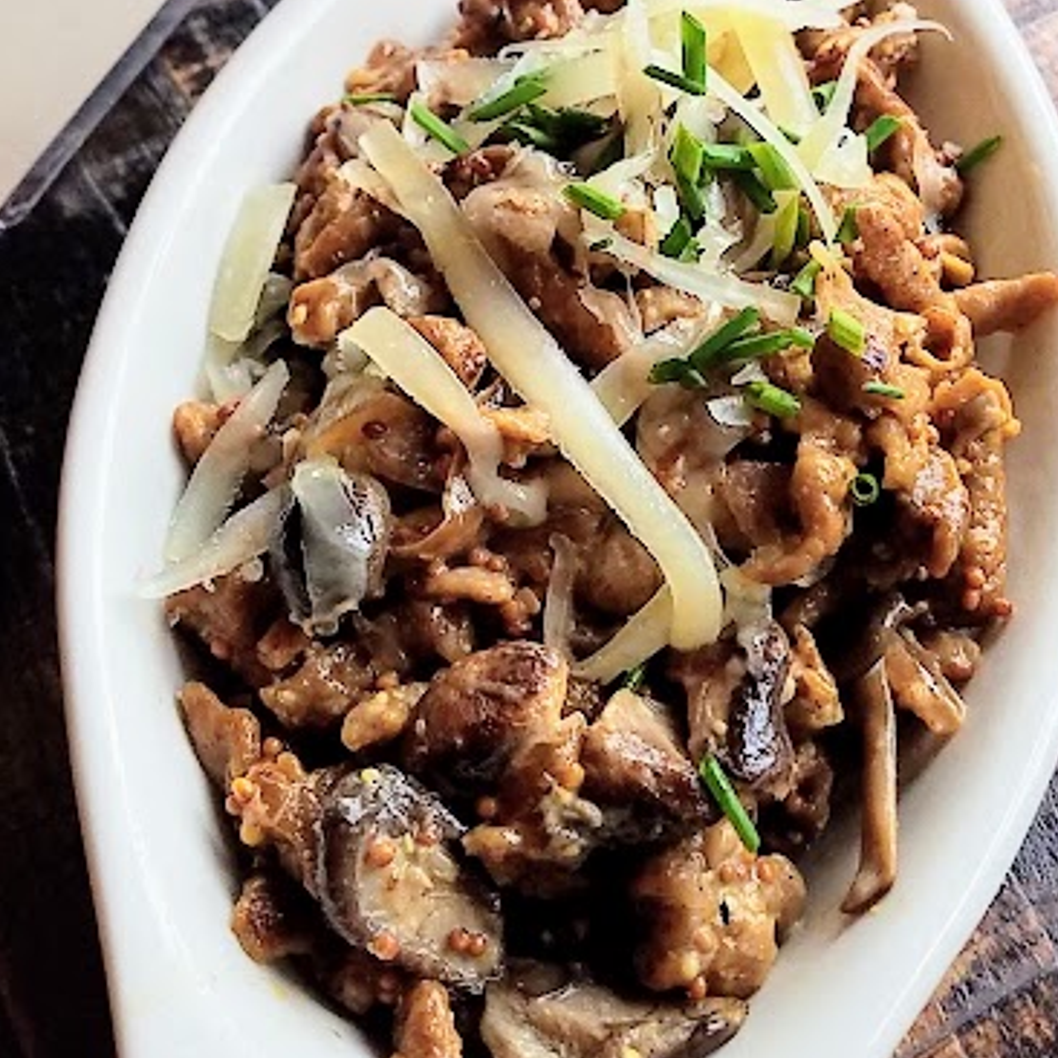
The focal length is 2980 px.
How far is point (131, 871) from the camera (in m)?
0.282
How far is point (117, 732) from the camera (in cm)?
29.0
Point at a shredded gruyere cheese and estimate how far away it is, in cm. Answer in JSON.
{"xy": [556, 391], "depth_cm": 31.3}
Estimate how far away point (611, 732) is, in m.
0.296
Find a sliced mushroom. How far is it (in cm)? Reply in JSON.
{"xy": [594, 1039], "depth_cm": 28.5}
